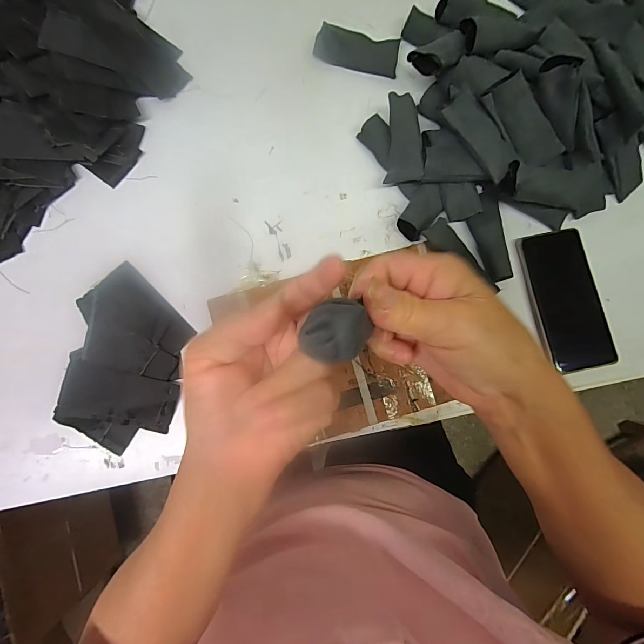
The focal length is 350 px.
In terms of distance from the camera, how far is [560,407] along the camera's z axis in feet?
0.619

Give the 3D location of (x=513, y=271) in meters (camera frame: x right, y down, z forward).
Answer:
(0.226, -0.060, 0.409)

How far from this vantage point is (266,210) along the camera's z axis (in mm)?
406

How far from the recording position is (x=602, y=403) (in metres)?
1.128

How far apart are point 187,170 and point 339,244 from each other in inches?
7.77

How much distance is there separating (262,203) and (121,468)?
0.326 metres

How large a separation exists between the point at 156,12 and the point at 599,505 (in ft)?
2.162

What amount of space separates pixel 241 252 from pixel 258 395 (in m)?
0.263

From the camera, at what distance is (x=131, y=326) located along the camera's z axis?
379mm

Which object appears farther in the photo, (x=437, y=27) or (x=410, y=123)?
(x=437, y=27)

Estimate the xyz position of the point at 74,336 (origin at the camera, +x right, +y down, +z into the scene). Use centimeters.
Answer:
(-26.6, 1.6, 37.2)

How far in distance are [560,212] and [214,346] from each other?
1.425 feet

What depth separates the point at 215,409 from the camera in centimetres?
16.8

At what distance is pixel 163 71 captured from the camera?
41.4 centimetres

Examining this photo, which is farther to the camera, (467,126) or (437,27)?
(437,27)

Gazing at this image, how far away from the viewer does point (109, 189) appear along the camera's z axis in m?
0.401

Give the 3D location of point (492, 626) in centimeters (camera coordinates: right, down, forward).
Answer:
(9.4, 16.7, 19.0)

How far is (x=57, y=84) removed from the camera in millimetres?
369

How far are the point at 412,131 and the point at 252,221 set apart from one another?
0.203 metres

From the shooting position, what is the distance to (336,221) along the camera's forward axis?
40.9cm

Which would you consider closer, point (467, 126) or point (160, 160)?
point (467, 126)
